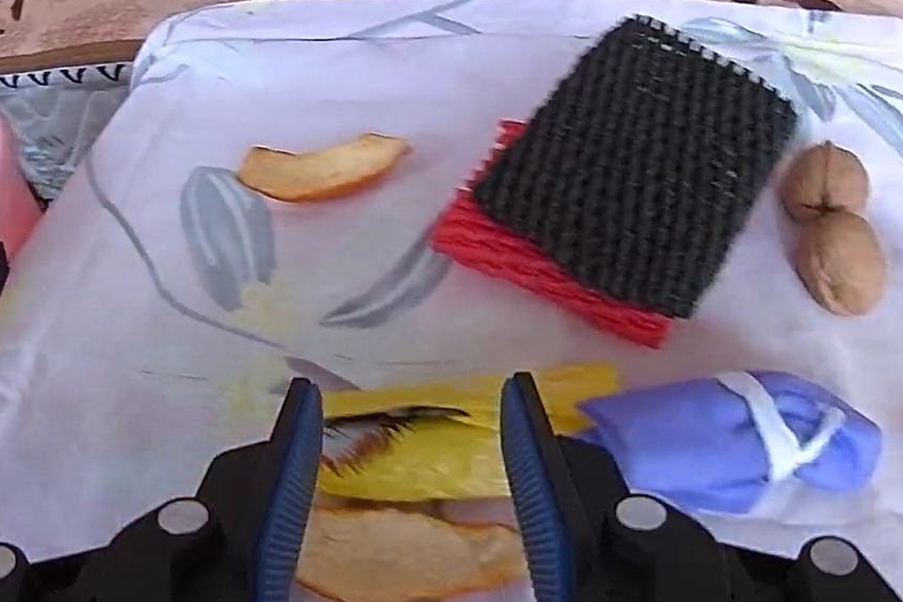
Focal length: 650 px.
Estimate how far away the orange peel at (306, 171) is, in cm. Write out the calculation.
Real span: about 6.5 cm
Edge pixels: (237, 180), (401, 160)
Apparent span = sqrt((401 - 237)^2 + (180 - 160)^2) = 165 px
Distance = focal length * real span / apparent span = 650 * 6.5 / 165 = 25.6 cm
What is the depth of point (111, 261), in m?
0.257
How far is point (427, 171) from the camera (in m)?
0.265
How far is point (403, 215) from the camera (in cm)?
25.2
